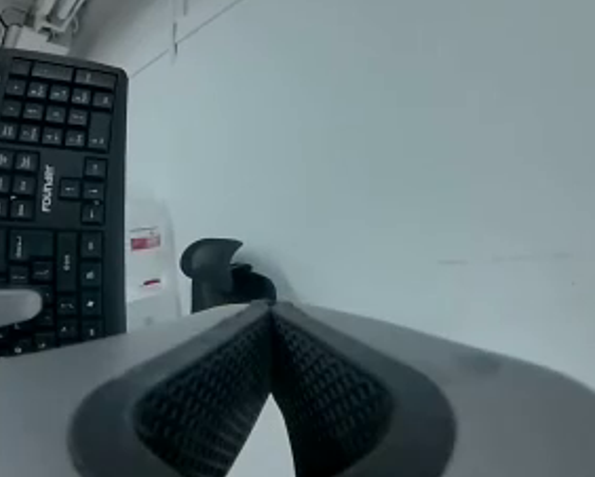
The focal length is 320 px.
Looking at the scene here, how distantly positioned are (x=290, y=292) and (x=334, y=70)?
739mm

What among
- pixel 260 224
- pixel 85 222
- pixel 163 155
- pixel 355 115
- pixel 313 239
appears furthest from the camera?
pixel 163 155

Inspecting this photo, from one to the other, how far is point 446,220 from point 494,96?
324mm

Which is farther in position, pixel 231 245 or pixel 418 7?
pixel 231 245

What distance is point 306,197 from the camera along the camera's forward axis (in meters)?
1.011

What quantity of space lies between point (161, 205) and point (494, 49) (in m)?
1.487

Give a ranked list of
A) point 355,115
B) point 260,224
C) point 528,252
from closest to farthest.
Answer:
point 528,252
point 355,115
point 260,224

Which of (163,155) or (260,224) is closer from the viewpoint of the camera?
(260,224)

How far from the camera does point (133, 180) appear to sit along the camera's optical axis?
5.698 ft

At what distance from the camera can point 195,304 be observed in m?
1.305

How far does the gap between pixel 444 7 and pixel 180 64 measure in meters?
1.233

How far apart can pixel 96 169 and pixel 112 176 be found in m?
0.016

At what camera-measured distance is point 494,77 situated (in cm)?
63.5

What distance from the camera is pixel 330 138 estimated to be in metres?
0.926

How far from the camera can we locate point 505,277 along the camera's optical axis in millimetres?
706

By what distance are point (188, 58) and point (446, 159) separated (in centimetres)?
125.1

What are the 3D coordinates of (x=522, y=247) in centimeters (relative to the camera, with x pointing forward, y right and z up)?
(67.3, 51.4, -4.4)

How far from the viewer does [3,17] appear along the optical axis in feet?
5.268

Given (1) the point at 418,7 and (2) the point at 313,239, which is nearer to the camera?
(1) the point at 418,7

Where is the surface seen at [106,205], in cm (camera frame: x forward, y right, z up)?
(25.1, -16.6, 2.2)

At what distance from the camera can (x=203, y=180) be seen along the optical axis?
1.317m

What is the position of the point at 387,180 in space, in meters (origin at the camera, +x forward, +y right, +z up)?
(0.847, 0.246, 0.151)

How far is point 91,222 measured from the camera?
0.244 metres
